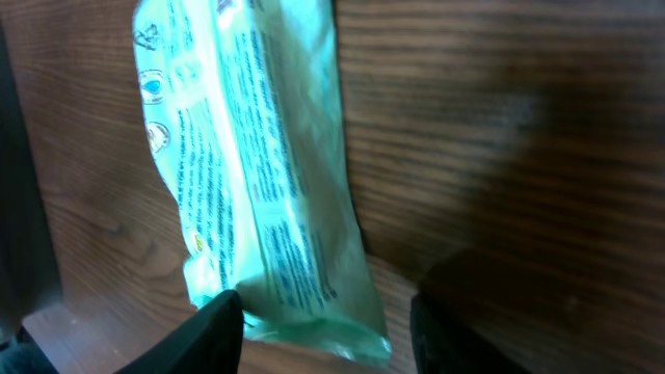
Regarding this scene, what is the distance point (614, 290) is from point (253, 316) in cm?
8.8

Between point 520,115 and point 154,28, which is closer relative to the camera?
point 520,115

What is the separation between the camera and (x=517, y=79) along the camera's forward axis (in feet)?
0.242

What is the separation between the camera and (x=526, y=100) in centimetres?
7.4

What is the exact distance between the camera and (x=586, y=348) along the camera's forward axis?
0.252 feet

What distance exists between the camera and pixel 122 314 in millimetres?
240

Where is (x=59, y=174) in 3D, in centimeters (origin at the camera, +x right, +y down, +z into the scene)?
(-20.7, -0.9, 25.7)

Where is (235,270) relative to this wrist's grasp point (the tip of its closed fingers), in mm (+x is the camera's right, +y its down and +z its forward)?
(-27, -10, 3)

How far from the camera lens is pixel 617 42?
0.208 ft

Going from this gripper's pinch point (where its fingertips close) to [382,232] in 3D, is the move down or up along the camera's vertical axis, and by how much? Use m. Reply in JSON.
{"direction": "up", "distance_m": 0.021}

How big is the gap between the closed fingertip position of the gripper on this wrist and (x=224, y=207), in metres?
0.042

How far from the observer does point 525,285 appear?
3.21 inches

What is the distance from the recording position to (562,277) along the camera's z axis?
7.7 centimetres

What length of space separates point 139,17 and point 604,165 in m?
0.140

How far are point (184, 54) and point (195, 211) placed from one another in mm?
47

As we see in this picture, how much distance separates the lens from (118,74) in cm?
17.3

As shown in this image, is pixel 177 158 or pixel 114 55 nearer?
pixel 177 158

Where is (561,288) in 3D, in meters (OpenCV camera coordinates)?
(0.054, 0.024, 0.077)

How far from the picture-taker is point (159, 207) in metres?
0.176

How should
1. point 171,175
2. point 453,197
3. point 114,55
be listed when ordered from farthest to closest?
point 114,55
point 171,175
point 453,197

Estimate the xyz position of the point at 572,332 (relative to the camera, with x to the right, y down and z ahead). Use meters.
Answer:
(0.057, 0.034, 0.078)

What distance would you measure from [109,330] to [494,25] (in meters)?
0.321

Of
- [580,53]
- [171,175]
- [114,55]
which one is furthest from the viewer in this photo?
[114,55]

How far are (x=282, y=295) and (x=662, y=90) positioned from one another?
0.090 meters

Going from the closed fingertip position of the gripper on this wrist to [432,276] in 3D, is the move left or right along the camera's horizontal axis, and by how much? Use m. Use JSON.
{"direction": "right", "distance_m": 0.029}

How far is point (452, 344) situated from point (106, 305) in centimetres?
27.9
